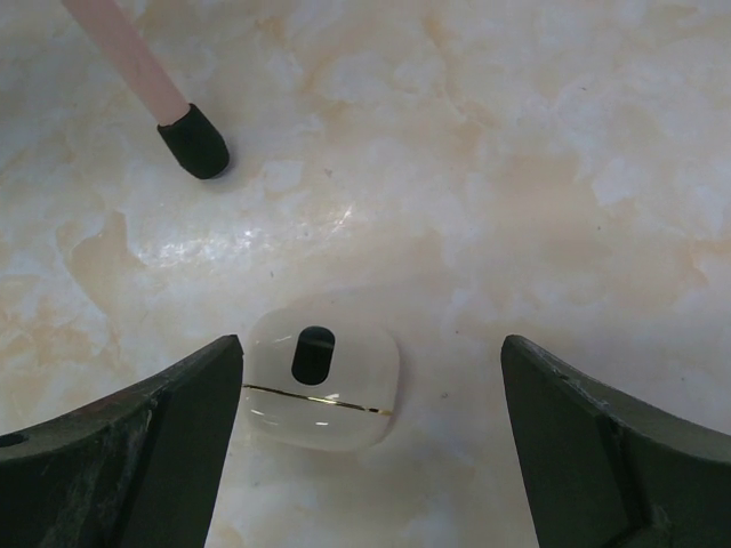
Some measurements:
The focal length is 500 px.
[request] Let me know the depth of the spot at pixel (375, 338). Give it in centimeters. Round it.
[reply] 17
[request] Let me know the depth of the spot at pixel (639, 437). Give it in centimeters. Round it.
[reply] 7
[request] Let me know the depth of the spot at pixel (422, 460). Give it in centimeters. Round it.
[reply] 17
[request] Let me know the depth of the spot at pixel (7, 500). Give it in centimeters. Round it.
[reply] 6
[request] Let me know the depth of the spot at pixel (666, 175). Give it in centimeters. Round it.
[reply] 18
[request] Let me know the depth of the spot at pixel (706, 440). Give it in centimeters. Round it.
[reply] 7
